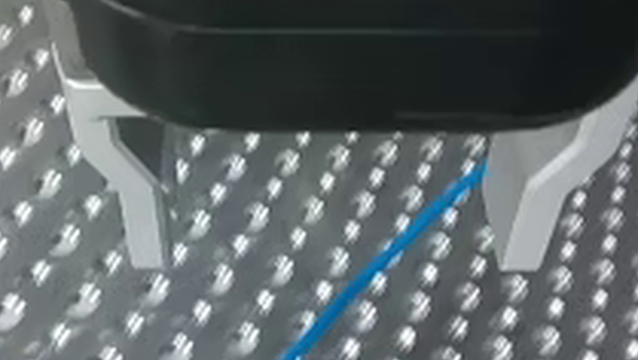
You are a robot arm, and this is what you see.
Q1. the depth at the spot at pixel x=630, y=266? Use m. Return JSON.
A1. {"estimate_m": 0.332}

Q2. Is the spot at pixel x=74, y=245 or is the spot at pixel x=496, y=309 the farther one from the camera? Return JSON.
A2. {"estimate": "spot at pixel x=496, y=309"}

Q3. dist the spot at pixel x=630, y=266 to the spot at pixel x=456, y=245? Use m. Return JSON.
A3. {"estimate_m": 0.069}

Q4. The spot at pixel x=35, y=187 nearer to the lens than the spot at pixel x=456, y=245? Return JSON.
A4. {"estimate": true}

Q5. From where this photo was taken, how far away is the spot at pixel x=1, y=44? Use m. Return JSON.
A5. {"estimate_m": 0.289}

